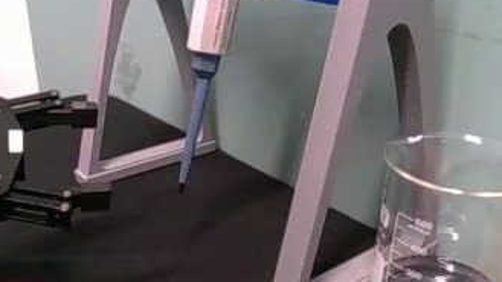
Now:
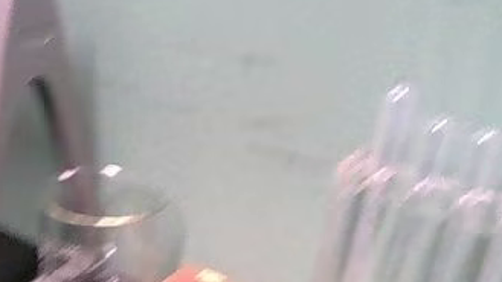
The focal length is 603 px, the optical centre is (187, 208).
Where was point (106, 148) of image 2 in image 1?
[452, 115]
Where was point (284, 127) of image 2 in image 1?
out of view
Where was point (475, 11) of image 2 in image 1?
out of view
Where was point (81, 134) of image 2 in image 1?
[432, 94]
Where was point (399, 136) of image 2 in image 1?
out of view
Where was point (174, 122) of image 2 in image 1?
out of view
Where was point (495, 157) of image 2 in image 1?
out of view
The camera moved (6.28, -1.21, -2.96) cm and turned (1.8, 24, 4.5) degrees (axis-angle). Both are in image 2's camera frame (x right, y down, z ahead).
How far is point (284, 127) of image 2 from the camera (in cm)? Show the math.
Match in image 1: out of view, so can't triangulate
Depth by eye ≈ 40.8 cm
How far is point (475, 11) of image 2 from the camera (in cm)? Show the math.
Match in image 1: out of view, so can't triangulate
Depth by eye ≈ 32.3 cm
